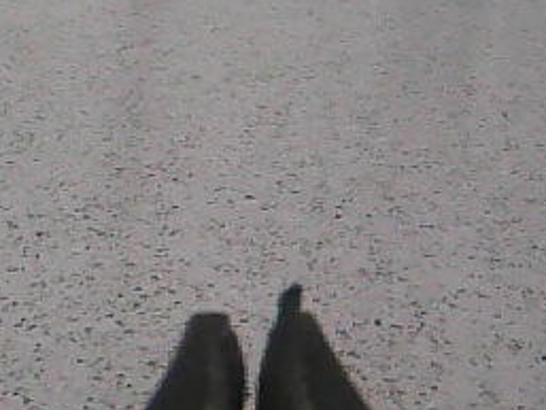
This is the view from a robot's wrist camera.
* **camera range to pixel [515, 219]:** 36 centimetres
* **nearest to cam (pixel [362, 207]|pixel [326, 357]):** pixel [326, 357]
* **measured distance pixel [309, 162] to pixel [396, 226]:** 5 centimetres
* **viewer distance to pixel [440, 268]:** 33 centimetres
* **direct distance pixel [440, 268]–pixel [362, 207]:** 4 centimetres
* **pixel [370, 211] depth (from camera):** 36 centimetres
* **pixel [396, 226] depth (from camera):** 35 centimetres
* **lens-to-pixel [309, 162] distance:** 39 centimetres
